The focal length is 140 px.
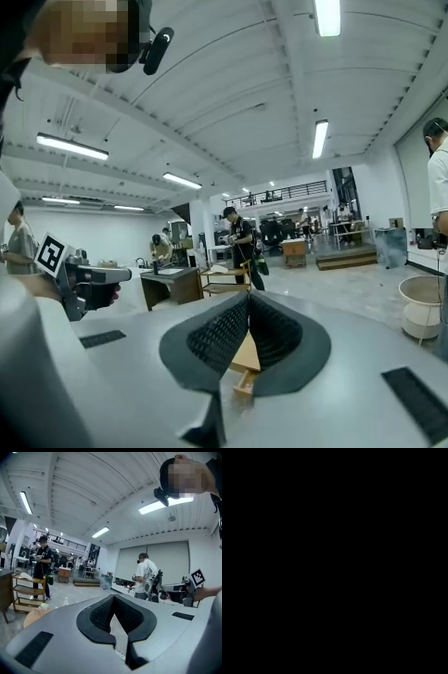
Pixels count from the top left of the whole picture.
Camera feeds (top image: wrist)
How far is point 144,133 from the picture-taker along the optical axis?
6.340 ft

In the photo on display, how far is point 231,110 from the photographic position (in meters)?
1.675

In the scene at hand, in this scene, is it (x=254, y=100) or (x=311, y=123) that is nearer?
(x=254, y=100)

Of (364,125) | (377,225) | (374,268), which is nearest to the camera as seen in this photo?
(364,125)

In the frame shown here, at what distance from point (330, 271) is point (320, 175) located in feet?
12.316

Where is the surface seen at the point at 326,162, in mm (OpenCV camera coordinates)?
(2735, -1700, 2970)

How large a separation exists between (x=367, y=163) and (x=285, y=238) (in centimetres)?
332.7

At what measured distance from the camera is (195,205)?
16.749ft

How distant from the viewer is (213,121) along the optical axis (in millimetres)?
1897

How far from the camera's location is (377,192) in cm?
220.6

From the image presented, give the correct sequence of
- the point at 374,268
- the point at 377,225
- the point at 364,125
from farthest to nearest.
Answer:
the point at 377,225 → the point at 374,268 → the point at 364,125

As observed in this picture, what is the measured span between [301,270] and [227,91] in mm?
3759

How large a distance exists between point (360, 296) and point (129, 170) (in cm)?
502.7

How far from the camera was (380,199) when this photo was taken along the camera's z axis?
2.093 metres

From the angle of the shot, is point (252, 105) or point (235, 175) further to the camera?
point (235, 175)

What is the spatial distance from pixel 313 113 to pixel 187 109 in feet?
6.125

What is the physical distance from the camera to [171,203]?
5.211 m

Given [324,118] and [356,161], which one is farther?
[356,161]

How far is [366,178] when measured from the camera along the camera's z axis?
8.539 ft

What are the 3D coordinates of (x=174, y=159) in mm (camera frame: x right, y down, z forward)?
(-1098, -1370, 2890)

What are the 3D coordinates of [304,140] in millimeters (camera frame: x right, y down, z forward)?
(1534, -1677, 2217)

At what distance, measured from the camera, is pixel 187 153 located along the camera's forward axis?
237.9 cm

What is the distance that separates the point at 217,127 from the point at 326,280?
3367 mm
